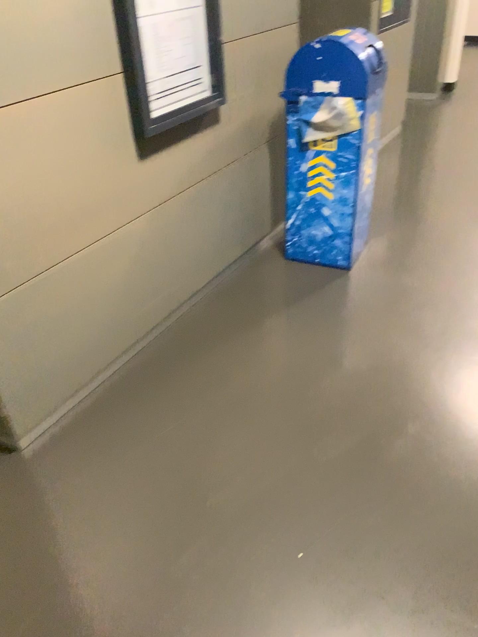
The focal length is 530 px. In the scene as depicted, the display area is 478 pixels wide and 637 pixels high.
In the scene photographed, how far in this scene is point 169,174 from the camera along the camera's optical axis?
215cm

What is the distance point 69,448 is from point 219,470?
545 mm

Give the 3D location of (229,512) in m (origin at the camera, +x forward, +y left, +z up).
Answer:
(1.61, 0.03, -0.61)

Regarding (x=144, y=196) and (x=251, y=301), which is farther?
(x=251, y=301)

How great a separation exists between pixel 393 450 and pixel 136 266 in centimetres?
119

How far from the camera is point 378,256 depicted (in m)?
2.87

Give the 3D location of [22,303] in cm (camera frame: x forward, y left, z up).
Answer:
(169, 69, 3)

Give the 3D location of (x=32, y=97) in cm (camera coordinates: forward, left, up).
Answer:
(152, 59, 62)

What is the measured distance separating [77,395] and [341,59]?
1.76 metres

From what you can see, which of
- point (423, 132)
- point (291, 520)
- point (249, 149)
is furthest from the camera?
point (423, 132)

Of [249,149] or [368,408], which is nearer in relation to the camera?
[368,408]

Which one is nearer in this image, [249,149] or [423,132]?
[249,149]

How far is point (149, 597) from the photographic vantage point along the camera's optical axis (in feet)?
4.61

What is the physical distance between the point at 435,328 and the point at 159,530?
1.44m

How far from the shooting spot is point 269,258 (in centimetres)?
293

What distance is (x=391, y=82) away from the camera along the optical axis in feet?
14.0

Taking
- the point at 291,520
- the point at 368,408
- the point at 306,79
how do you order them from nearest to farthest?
1. the point at 291,520
2. the point at 368,408
3. the point at 306,79

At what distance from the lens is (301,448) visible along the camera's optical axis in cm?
180

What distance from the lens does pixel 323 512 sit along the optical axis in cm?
159

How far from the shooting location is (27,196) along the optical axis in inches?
62.7

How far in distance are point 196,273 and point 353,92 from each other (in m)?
1.08

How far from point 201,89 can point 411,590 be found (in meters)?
1.91

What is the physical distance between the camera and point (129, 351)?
7.34 feet
